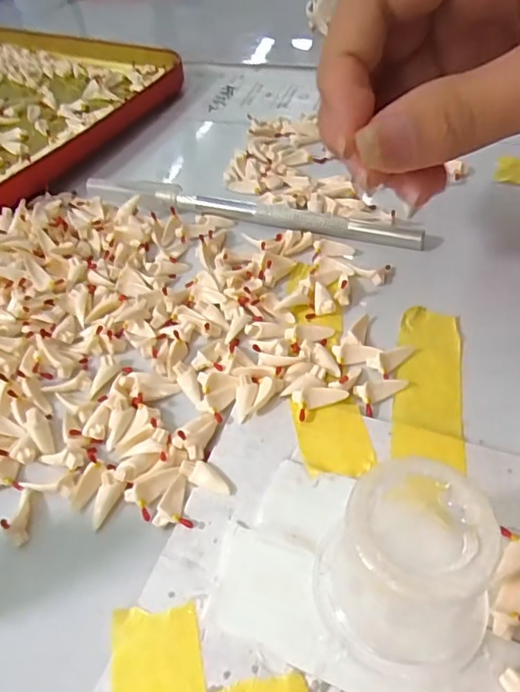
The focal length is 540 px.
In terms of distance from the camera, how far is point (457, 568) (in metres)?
0.09

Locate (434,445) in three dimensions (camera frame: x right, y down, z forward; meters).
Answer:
(0.049, 0.028, 0.152)

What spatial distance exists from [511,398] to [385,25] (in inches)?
4.38

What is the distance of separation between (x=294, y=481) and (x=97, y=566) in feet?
0.18

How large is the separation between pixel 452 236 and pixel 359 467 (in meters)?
0.11

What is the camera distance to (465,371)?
171 mm

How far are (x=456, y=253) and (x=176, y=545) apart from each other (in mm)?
149

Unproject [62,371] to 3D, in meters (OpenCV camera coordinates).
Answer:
(-0.066, 0.008, 0.181)

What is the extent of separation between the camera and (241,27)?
538 mm

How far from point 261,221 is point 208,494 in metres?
0.12

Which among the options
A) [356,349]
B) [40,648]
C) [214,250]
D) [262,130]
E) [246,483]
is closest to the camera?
[40,648]

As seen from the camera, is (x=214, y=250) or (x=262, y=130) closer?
(x=214, y=250)

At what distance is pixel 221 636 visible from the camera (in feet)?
0.40

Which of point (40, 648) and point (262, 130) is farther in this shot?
point (262, 130)

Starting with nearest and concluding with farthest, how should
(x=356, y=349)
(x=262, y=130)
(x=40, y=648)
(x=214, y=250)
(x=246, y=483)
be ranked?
(x=40, y=648) < (x=246, y=483) < (x=356, y=349) < (x=214, y=250) < (x=262, y=130)

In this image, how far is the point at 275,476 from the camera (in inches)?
5.82

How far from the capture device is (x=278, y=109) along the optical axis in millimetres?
304

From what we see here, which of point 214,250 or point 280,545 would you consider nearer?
point 280,545

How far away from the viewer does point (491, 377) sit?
0.17 m

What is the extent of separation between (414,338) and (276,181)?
0.357 ft

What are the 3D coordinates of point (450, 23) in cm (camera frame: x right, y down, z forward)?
(5.4, -9.1, 15.3)

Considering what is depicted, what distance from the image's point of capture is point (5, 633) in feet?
0.42

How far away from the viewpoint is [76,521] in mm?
148
